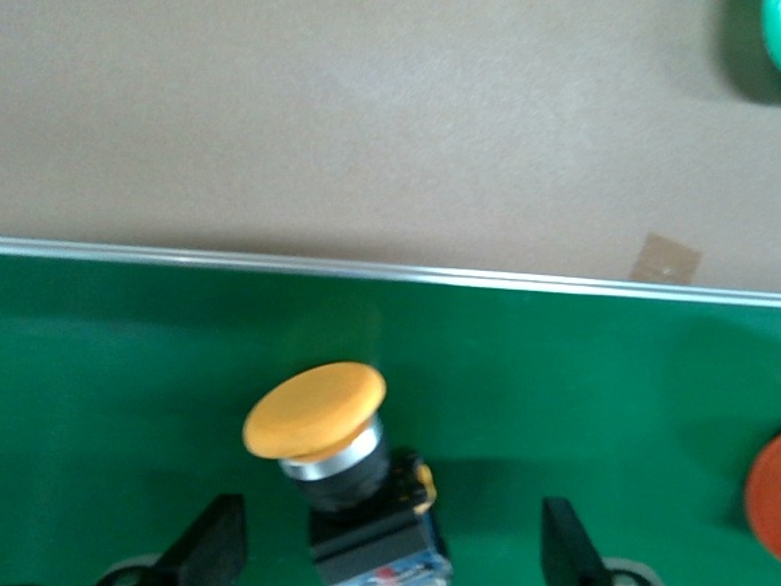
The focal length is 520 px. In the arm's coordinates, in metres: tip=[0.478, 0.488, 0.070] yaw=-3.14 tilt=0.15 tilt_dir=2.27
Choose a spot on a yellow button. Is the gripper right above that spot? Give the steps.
Yellow button: pixel (352, 504)
Spot straight below the gripper: (398, 512)
Offset right in the picture ≈ -0.014 m
Offset up in the picture ≈ 0.005 m
Picture right, in the arm's axes = (cos(yaw), sin(yaw)) = (cos(-3.14), sin(-3.14)) = (-1.000, -0.002)
Picture up, in the arm's axes = (-sin(yaw), cos(yaw)) = (0.002, -1.000)
Move = offset right × picture right + offset up × picture up = -0.014 × (-1.000, -0.002) + 0.005 × (0.002, -1.000) = (0.014, -0.005) m
New position = tip + move = (0.478, 0.488) + (0.014, -0.005) = (0.492, 0.483) m
Distance to move = √(0.014² + (-0.005)²) = 0.015 m
Lined up (within 0.02 m)? 0.015 < 0.02, so yes
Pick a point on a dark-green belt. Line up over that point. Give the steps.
Dark-green belt: pixel (133, 389)
Spot straight below the gripper: (398, 512)
Offset right in the picture ≈ -0.077 m
Offset up in the picture ≈ 0.042 m
Picture right, in the arm's axes = (cos(yaw), sin(yaw)) = (cos(-3.14), sin(-3.14)) = (-1.000, -0.002)
Picture up, in the arm's axes = (-sin(yaw), cos(yaw)) = (0.002, -1.000)
Move = offset right × picture right + offset up × picture up = -0.077 × (-1.000, -0.002) + 0.042 × (0.002, -1.000) = (0.077, -0.042) m
New position = tip + move = (0.478, 0.488) + (0.077, -0.042) = (0.555, 0.446) m
Distance to move = √(0.077² + (-0.042)²) = 0.088 m
Already lined up (within 0.02 m)? 0.088 ≥ 0.02, so no
